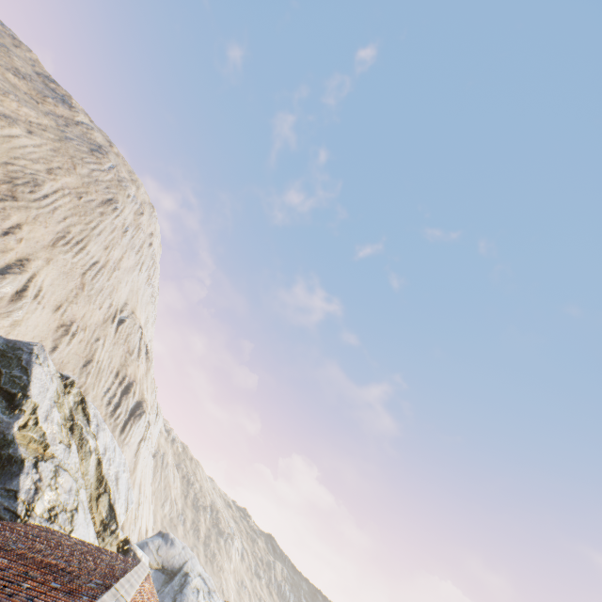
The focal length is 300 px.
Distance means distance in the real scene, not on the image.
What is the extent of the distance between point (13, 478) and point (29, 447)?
1.69 m

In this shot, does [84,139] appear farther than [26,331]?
Yes

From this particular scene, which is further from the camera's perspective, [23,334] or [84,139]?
[84,139]

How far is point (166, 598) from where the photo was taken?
1820cm

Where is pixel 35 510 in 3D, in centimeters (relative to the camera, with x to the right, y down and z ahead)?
(-1029, 810, 1166)

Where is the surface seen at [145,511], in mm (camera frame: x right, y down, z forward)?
(-22013, 29727, 42562)

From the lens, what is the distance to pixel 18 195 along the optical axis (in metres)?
34.6

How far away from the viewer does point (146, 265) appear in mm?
68562

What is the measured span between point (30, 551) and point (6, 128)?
4888cm

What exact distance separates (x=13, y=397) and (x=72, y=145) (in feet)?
181

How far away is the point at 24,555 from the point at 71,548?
3.72 m

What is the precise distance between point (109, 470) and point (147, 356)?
42809 mm

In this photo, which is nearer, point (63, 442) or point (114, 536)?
point (63, 442)

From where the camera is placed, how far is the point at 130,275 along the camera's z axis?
59.2 meters

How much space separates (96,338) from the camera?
41.7m

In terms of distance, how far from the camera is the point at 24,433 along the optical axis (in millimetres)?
13188

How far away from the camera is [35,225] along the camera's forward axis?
3544 centimetres

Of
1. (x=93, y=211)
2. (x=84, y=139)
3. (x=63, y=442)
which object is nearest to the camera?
(x=63, y=442)

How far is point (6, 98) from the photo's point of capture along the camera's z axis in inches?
1556

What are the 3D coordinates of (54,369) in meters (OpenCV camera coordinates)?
(-13.37, 3.69, 16.30)

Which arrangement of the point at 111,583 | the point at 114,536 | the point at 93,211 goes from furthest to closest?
the point at 93,211
the point at 114,536
the point at 111,583

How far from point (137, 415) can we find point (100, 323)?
47.3ft

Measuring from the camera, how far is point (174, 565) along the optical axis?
21.4m
